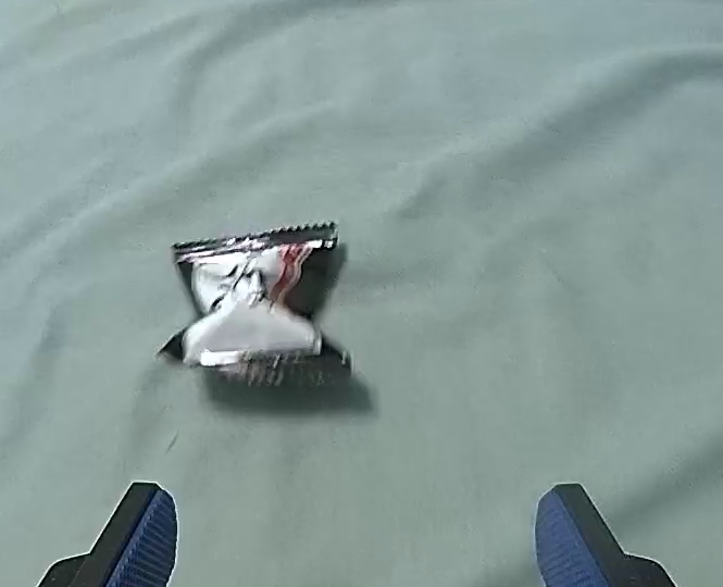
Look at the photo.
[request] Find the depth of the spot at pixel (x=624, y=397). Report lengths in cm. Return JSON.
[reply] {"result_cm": 20.2}
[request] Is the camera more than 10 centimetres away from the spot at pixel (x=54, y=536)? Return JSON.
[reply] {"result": true}
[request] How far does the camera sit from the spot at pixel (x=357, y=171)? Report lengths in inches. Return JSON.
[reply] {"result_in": 10.1}
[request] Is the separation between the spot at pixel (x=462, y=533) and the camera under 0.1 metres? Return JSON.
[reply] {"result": false}
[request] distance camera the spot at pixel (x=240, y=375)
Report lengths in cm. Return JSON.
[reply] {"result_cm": 19.7}
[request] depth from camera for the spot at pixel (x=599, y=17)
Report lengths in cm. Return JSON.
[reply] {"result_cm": 31.1}
